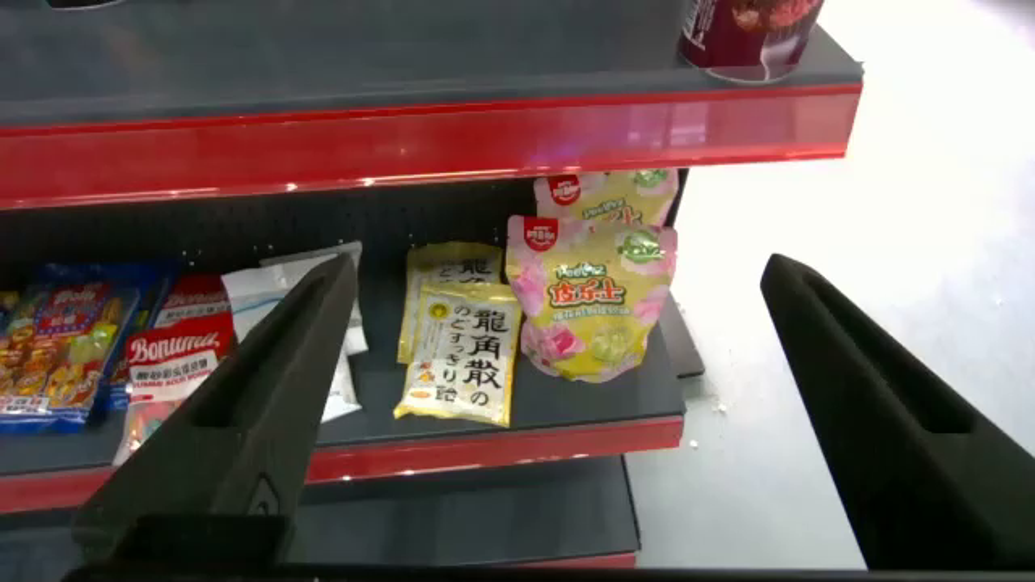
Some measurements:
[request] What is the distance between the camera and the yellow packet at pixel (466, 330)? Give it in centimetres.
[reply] Around 65 centimetres.
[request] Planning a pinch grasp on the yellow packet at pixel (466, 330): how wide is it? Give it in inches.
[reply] Around 5 inches.
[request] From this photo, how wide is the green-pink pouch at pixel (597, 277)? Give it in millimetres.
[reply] Around 156 millimetres.
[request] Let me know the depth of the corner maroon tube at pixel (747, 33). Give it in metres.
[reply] Around 0.26 metres.
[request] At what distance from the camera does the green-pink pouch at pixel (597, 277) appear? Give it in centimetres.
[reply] Around 54 centimetres.
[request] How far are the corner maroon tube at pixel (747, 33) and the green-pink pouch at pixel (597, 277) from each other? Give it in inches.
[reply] Around 12 inches.
